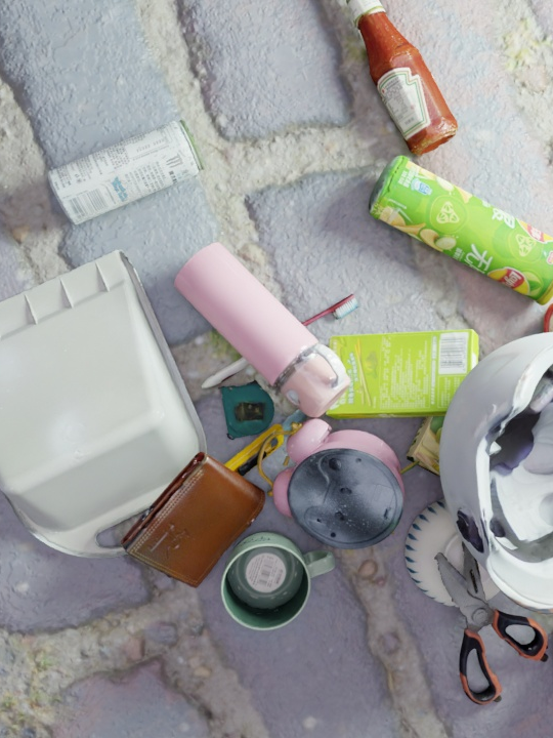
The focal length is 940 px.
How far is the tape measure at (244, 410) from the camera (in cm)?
97.6
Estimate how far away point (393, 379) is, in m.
0.949
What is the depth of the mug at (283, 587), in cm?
93.5
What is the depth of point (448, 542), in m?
0.950
